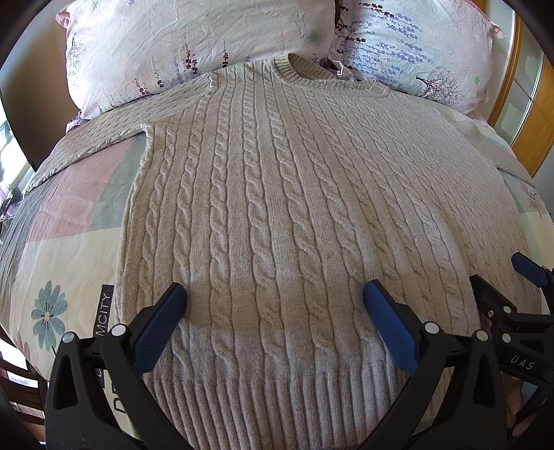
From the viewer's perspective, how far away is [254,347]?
9.1 cm

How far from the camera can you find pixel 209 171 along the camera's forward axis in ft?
0.499

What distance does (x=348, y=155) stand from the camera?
0.530ft

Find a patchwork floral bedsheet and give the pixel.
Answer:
(69, 242)

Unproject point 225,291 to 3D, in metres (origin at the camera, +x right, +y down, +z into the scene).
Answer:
(-0.026, 0.033, 0.105)

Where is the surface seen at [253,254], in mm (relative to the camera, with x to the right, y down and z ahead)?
(-12, 15, 117)

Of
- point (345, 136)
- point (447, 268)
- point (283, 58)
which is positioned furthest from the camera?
point (283, 58)

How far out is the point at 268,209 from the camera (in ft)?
0.434

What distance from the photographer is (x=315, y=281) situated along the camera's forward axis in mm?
108

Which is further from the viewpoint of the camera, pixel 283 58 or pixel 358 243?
pixel 283 58

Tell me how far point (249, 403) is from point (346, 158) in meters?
0.177

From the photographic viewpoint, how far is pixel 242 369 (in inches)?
3.34

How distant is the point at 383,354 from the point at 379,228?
7.6 centimetres

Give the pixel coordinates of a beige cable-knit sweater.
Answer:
(277, 194)

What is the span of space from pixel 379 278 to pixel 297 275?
0.047 m

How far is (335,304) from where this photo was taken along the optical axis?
0.101 m

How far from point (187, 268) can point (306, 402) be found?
0.096 m

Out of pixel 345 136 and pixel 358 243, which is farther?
pixel 345 136

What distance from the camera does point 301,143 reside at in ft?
0.550
